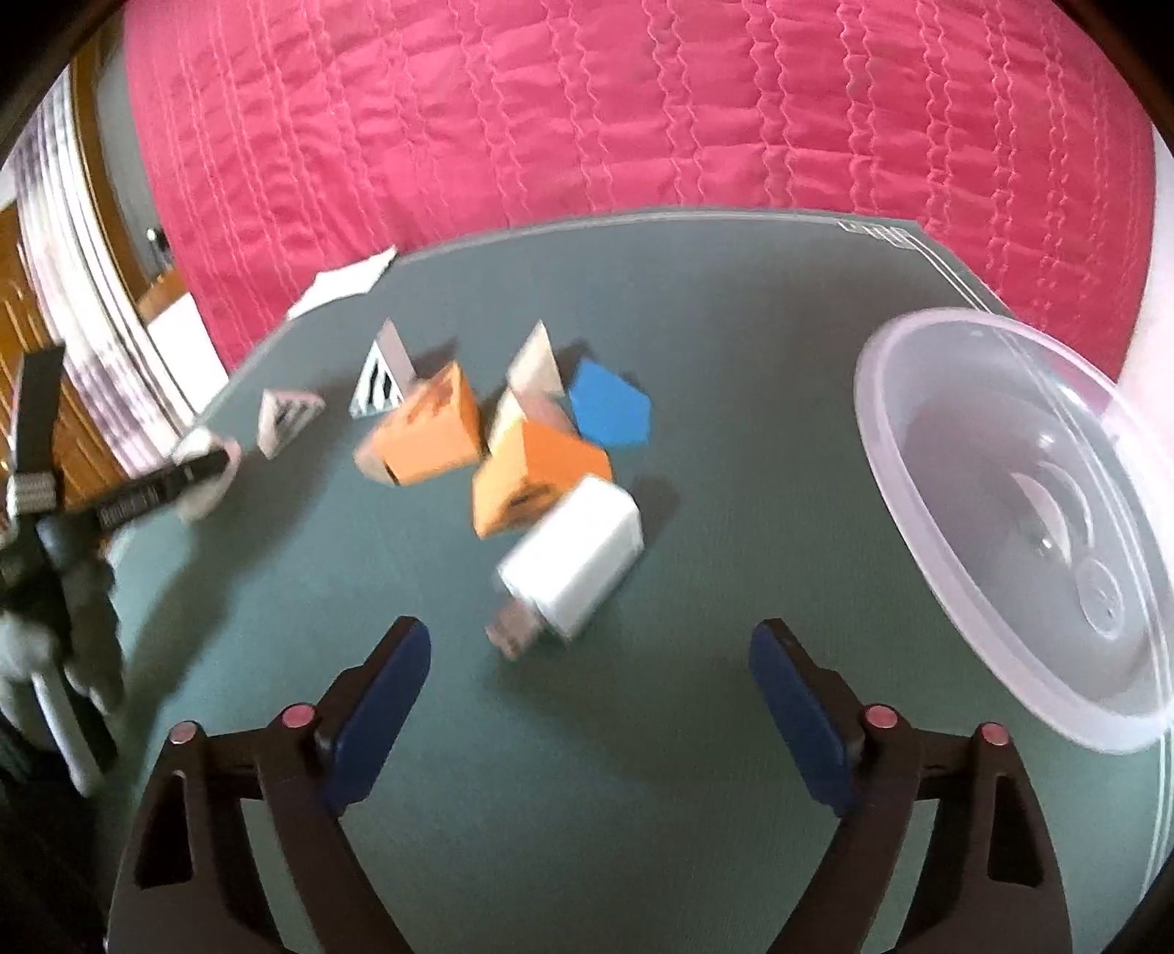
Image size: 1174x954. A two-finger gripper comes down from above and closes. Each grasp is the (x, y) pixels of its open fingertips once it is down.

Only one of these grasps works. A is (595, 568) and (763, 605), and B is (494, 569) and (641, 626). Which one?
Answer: B

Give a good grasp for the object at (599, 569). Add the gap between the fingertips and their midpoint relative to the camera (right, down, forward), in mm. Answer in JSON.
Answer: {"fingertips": [[465, 652], [670, 525]], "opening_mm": 81, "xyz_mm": [-6, 30, 146]}

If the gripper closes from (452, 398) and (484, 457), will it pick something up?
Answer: Yes

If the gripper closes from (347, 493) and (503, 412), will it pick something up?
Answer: Yes

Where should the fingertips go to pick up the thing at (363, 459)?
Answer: [[377, 497], [491, 389]]

